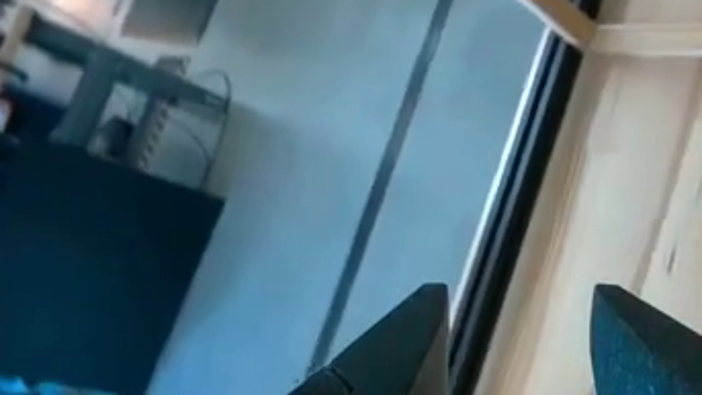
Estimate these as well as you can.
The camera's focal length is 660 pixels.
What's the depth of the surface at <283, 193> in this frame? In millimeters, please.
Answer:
2492 mm
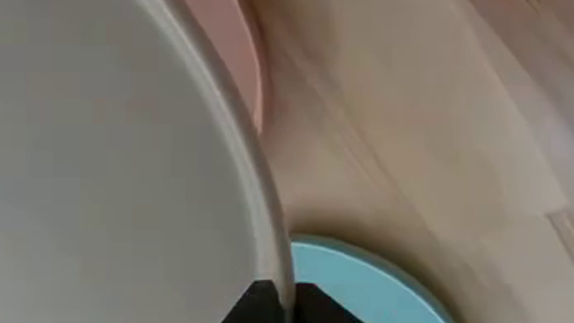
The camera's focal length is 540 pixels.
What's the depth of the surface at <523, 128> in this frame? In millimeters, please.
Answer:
241 mm
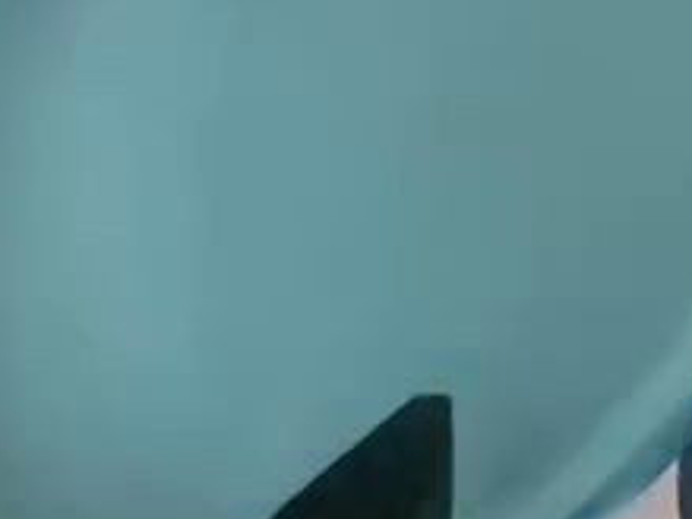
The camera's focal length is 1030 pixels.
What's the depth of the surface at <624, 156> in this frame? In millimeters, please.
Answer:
123 mm
